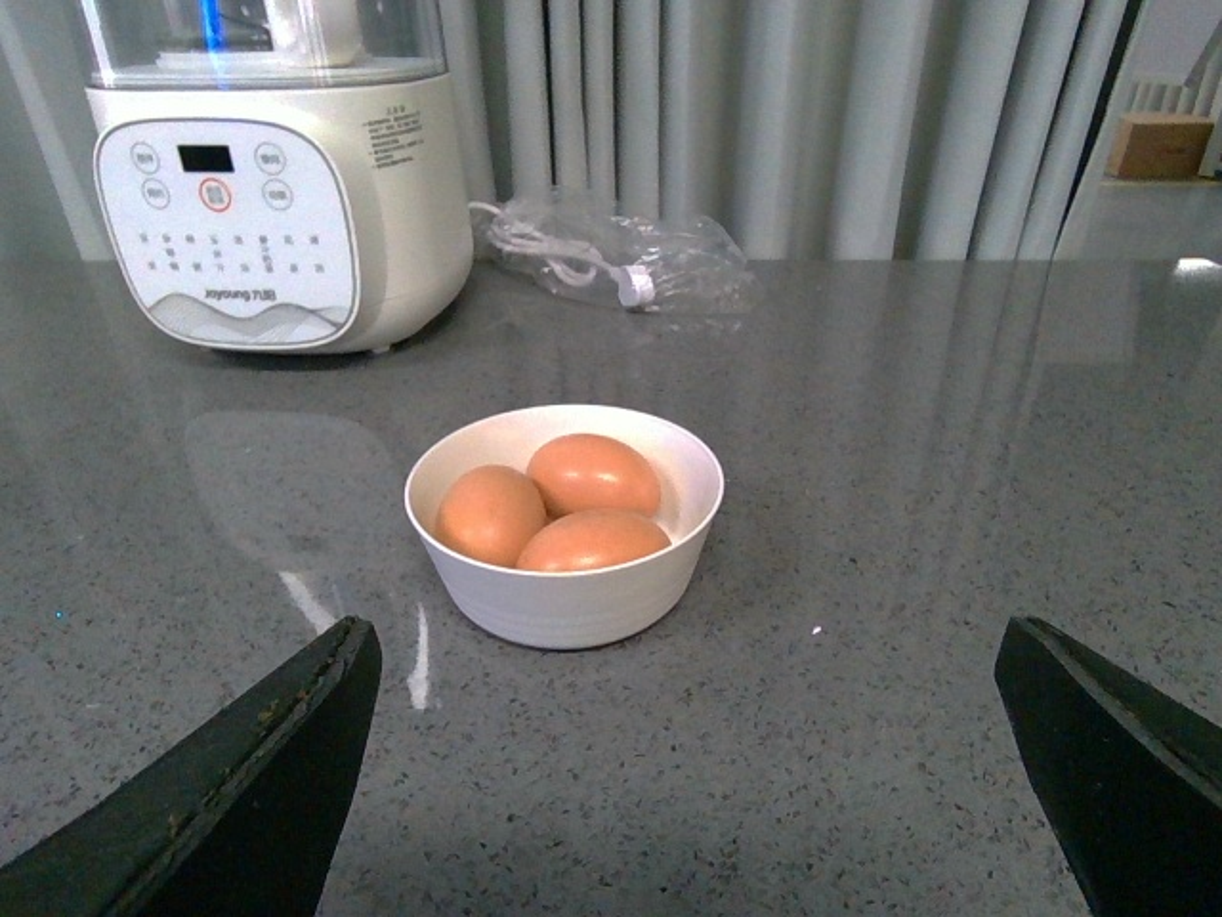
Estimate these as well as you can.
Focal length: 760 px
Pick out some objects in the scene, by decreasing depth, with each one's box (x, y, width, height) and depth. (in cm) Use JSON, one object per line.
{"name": "gray curtain", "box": [0, 0, 1127, 260], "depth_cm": 68.7}
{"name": "clear plastic bag", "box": [472, 187, 286, 126], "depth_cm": 63.0}
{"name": "white power cord", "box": [468, 201, 187, 107], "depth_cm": 62.3}
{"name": "white kitchen appliance", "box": [80, 0, 394, 353], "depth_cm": 41.6}
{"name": "brown egg", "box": [527, 434, 134, 82], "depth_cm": 30.5}
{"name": "brown egg", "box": [433, 464, 113, 103], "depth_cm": 27.9}
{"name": "brown egg", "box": [517, 510, 153, 63], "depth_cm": 25.9}
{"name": "white bowl", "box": [405, 405, 319, 245], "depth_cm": 25.4}

